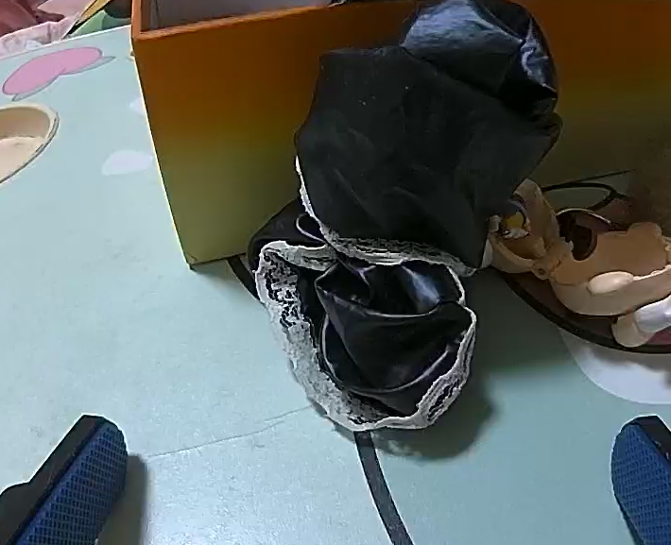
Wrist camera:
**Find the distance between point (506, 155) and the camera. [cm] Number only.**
11.2

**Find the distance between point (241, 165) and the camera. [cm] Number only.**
14.4

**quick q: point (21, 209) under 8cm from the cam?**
No

